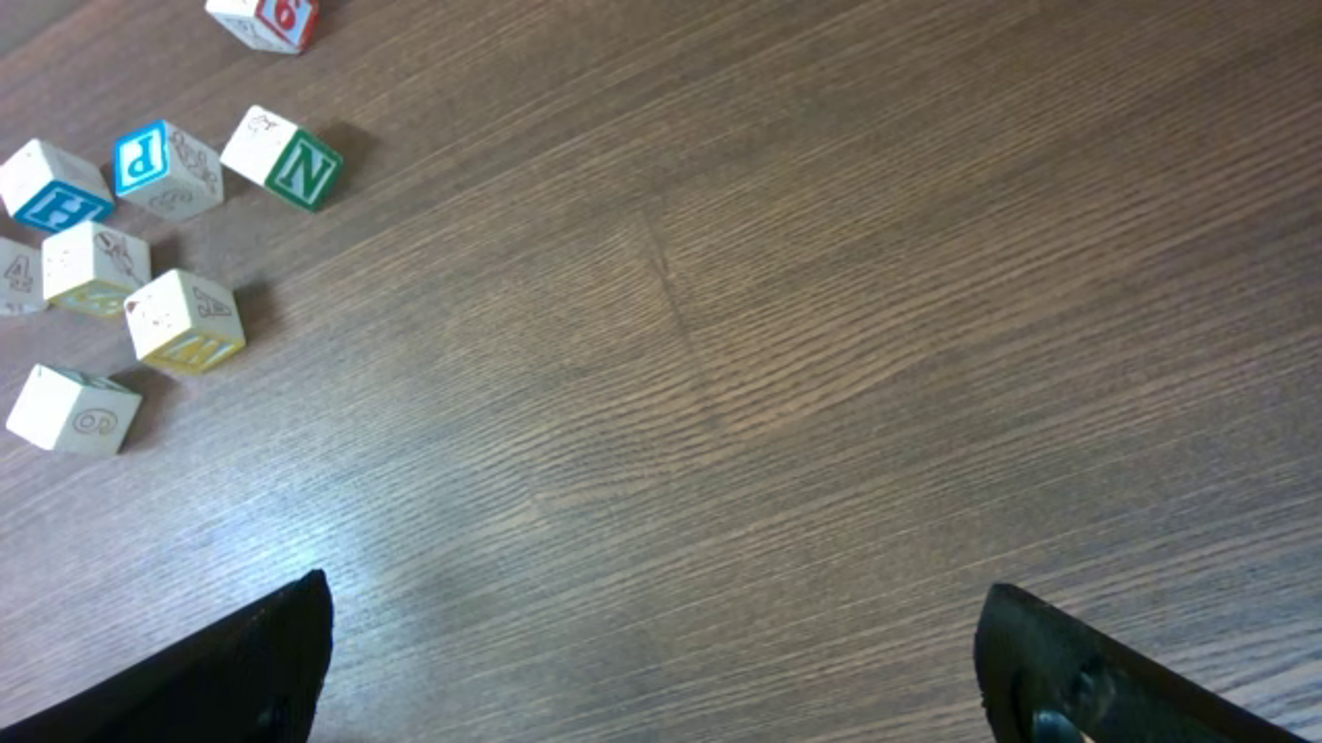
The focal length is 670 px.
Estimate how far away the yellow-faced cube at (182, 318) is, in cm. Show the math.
Actual span ≈ 4.6 cm
Endpoints: (169, 271), (198, 372)
Apparent span = √((198 − 169)² + (372 − 271)²) = 105 px
Distance = focal length × actual span / apparent span = 670 × 4.6 / 105 = 29.4 cm
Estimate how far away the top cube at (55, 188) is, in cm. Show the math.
Actual span ≈ 3.9 cm
Endpoints: (38, 228), (70, 156)
Apparent span = √((70 − 38)² + (228 − 156)²) = 79 px
Distance = focal length × actual span / apparent span = 670 × 3.9 / 79 = 33.1 cm
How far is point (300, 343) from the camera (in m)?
0.295
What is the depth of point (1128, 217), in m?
0.223
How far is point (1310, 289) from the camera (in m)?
0.205
